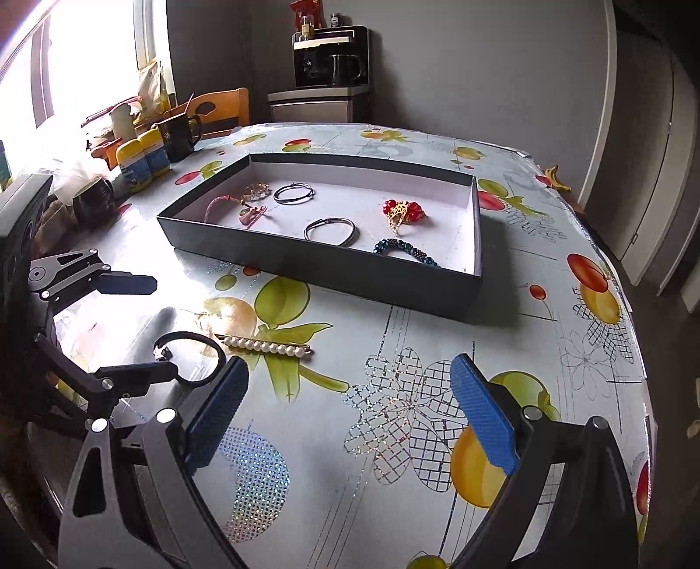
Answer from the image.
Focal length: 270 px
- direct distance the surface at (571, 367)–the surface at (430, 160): 37 centimetres.
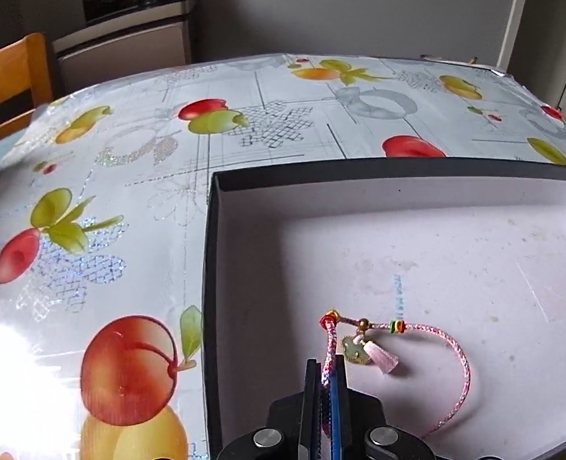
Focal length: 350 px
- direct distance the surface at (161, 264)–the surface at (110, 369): 7 centimetres.
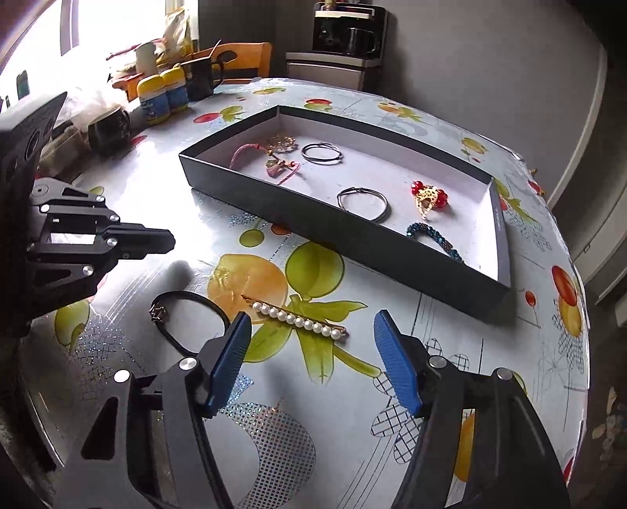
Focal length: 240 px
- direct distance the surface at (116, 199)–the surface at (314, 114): 27 centimetres.
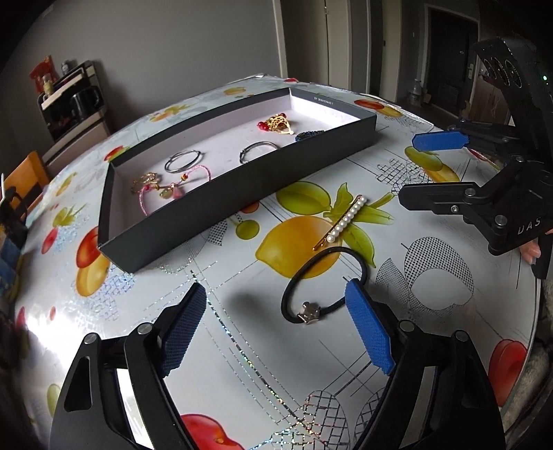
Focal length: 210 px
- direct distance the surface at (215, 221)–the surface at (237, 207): 2 centimetres.
